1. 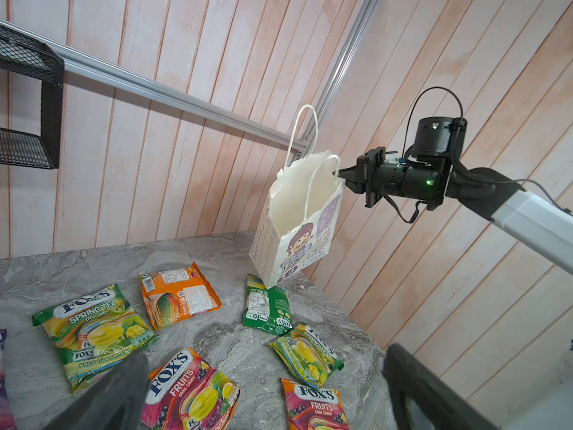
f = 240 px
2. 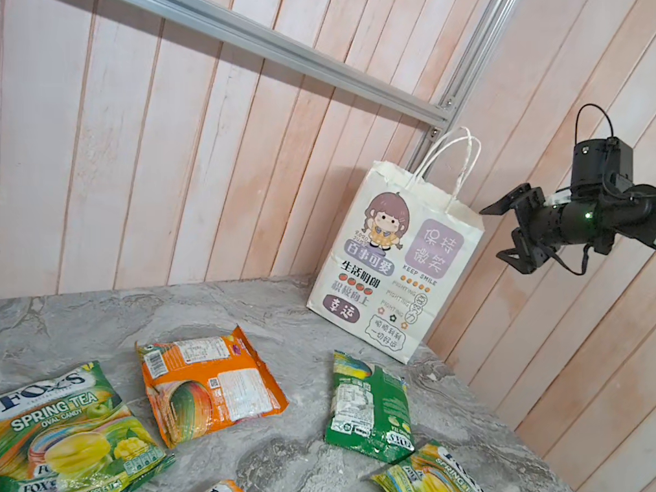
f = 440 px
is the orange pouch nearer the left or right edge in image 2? Left
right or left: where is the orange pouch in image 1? Left
